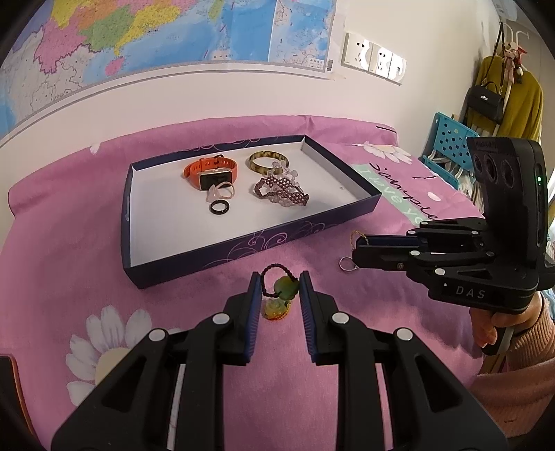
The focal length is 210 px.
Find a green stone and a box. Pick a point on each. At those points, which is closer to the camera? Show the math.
Green stone: pixel (286, 287), depth ≈ 12.3 cm
Box: pixel (172, 237), depth ≈ 19.9 cm
Compare the depths: 12.3 < 19.9
Answer: green stone
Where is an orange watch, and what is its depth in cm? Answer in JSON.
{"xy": [205, 172], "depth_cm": 24.5}
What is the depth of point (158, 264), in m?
0.15
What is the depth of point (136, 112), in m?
0.27
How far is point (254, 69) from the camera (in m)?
0.32
